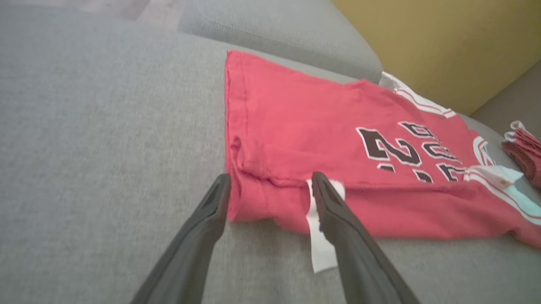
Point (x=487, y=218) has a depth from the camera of 18 centimetres.
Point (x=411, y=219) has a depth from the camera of 17 centimetres.
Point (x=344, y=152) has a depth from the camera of 20 centimetres.
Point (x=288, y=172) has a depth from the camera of 15 centimetres.
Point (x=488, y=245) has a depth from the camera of 20 centimetres.
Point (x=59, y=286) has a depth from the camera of 9 centimetres.
